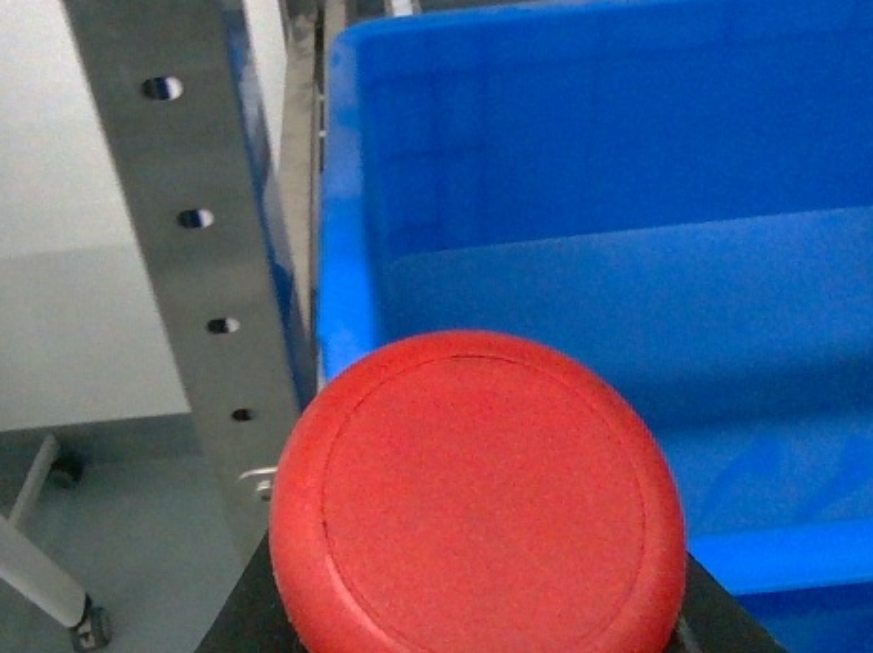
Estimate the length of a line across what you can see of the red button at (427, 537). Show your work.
Real size ≈ 3.5 cm
Opposite edges: (269, 537), (684, 537)
Size in the image = 684 - 269 = 415 px
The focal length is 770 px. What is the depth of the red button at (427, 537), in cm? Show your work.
Depth = focal length · real size / size in the image = 770 · 3.5 / 415 = 6.5 cm
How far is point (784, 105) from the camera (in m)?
0.447
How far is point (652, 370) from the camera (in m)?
0.425
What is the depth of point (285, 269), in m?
0.328
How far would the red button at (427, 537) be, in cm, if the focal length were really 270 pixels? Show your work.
Depth = focal length · real size / size in the image = 270 · 3.5 / 415 = 2.3 cm
